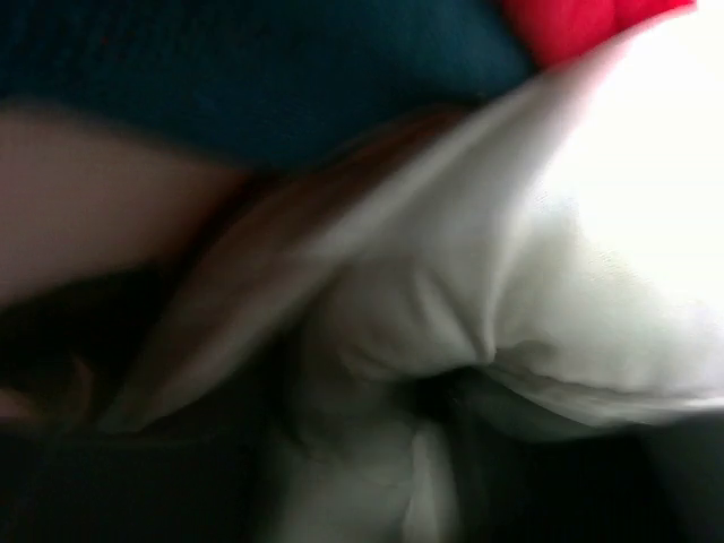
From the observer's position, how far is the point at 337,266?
0.082 metres

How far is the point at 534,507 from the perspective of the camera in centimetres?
5.7

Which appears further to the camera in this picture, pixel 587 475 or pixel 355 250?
pixel 355 250

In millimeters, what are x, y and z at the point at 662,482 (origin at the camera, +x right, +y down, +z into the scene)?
(24, 17, 36)

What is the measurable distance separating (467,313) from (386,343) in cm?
1.6

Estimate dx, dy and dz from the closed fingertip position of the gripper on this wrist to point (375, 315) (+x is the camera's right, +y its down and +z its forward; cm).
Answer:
(0.3, -1.6, -6.8)

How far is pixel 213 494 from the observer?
63 millimetres

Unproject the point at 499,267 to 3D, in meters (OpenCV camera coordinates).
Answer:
(0.023, -0.001, 0.078)

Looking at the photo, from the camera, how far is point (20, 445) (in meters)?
0.034

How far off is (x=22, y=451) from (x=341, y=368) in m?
0.055

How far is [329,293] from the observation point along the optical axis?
0.273ft

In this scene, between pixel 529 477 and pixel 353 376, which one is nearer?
pixel 529 477

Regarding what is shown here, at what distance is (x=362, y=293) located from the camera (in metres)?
0.081

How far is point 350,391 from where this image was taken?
85 mm

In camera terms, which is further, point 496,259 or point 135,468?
point 496,259

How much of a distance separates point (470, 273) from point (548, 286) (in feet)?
0.052

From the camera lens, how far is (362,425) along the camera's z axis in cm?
8.6

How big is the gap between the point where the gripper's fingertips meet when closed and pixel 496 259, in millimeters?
79

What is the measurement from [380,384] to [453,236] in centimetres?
3.1

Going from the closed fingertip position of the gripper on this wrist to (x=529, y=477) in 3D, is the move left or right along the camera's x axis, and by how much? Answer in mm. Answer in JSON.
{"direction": "right", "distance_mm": 23}

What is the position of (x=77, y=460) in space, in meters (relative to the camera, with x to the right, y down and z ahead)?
(-0.026, 0.017, 0.039)

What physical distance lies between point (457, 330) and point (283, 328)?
0.108 feet

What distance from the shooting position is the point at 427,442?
91 millimetres

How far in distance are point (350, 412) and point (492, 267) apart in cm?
3.8
